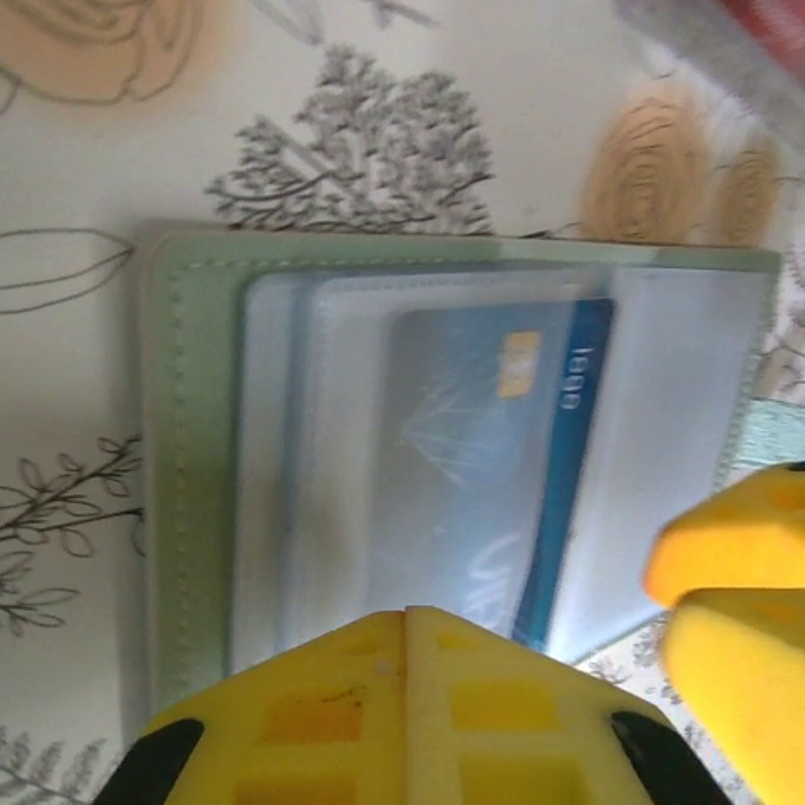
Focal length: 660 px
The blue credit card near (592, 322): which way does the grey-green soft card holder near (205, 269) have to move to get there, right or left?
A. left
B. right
B
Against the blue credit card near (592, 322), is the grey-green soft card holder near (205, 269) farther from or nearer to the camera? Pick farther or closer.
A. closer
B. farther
A
